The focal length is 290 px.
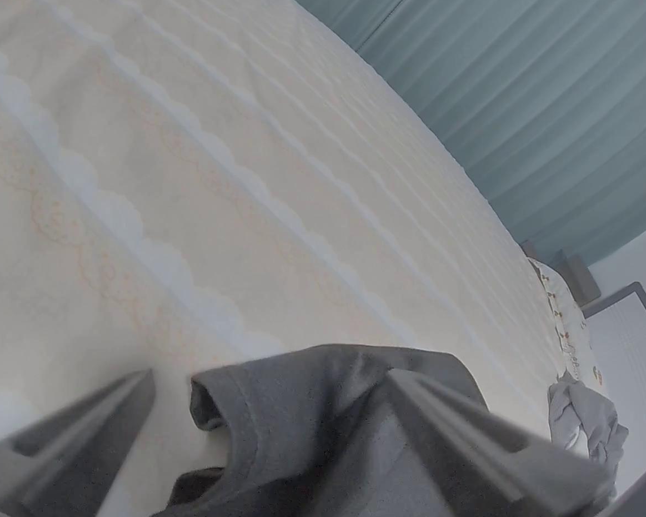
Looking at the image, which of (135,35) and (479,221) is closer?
(135,35)

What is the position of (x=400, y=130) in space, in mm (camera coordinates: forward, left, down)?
(544, -160, -251)

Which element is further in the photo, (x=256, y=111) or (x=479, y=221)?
(x=479, y=221)

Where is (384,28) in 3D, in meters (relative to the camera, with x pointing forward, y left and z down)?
(1.059, -0.313, -1.002)

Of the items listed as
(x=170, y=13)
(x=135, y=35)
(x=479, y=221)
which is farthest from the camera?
(x=479, y=221)

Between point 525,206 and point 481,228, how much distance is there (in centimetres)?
100.7

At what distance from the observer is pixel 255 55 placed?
0.260 metres

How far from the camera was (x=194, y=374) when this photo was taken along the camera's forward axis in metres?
0.091

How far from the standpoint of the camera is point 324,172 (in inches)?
8.81

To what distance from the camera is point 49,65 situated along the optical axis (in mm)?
88

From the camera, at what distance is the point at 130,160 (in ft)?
0.352

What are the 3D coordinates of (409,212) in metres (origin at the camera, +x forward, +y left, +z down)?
(0.314, -0.096, -0.049)

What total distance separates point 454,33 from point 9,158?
1490 millimetres

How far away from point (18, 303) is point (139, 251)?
0.047m

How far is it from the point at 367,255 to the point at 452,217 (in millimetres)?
318

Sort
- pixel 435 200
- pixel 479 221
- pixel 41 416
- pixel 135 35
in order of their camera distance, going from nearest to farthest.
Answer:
pixel 41 416 < pixel 135 35 < pixel 435 200 < pixel 479 221

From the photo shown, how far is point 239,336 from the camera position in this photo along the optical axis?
0.361 ft

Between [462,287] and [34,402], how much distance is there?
0.362m

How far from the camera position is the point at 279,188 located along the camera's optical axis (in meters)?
0.172

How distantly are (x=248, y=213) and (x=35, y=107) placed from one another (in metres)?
0.119

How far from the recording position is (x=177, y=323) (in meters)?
0.095

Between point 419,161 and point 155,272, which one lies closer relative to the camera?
point 155,272

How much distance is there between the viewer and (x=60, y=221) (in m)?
0.076
